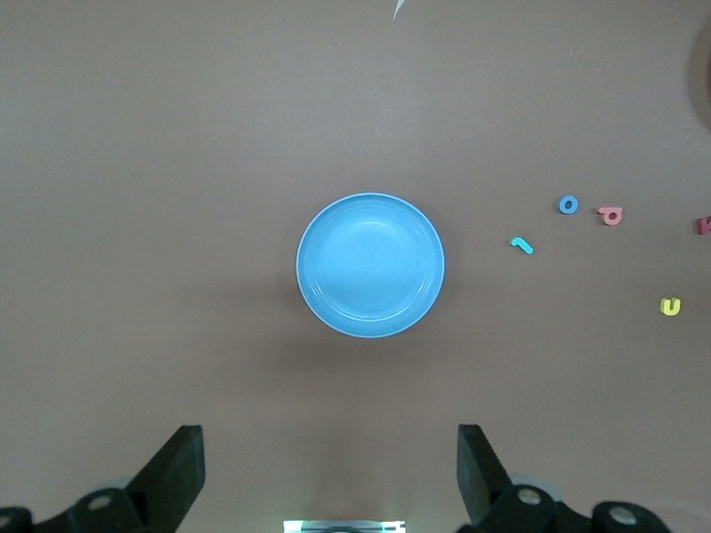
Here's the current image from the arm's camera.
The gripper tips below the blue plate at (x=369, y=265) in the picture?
yes
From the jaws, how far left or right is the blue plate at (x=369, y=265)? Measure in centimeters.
right: 2.4 cm
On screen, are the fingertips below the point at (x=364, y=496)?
no
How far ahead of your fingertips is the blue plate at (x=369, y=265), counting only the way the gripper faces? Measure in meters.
0.432 m
